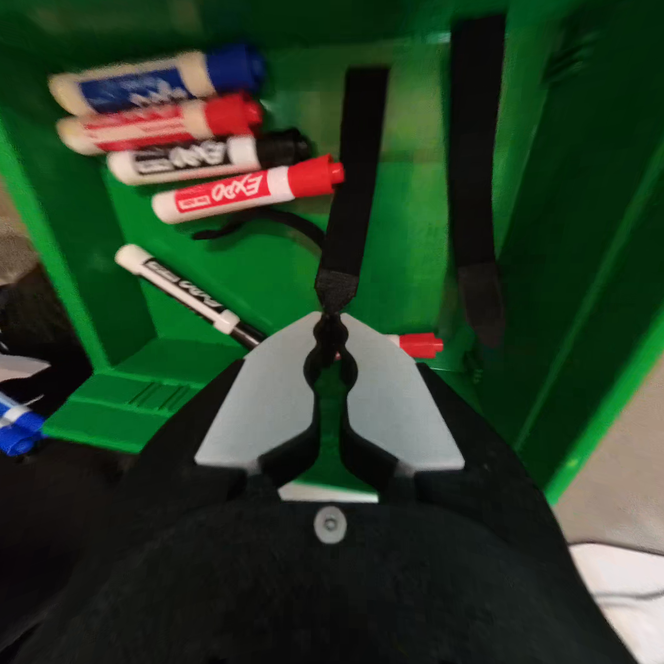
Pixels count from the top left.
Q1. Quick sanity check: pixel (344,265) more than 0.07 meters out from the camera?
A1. yep

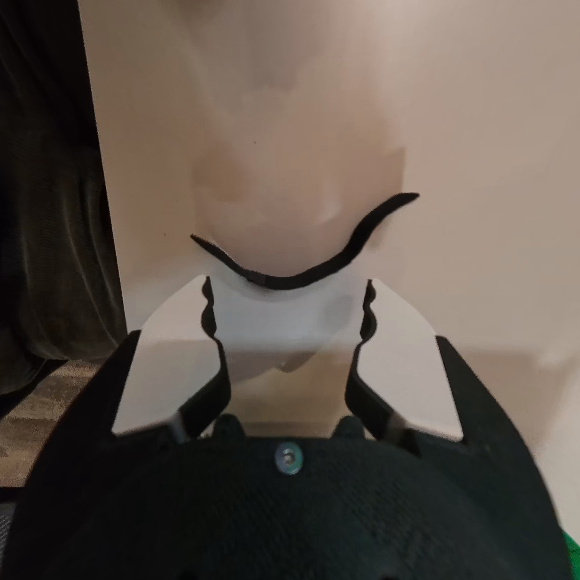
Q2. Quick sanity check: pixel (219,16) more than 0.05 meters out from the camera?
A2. yep

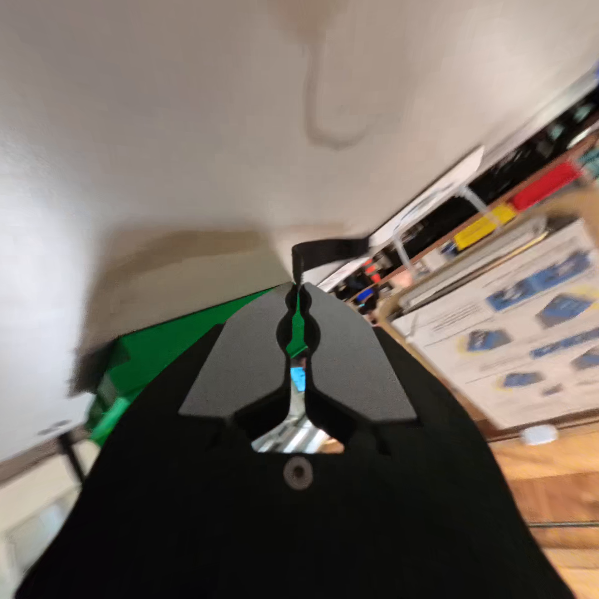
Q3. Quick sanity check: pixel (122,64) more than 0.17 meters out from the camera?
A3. nope

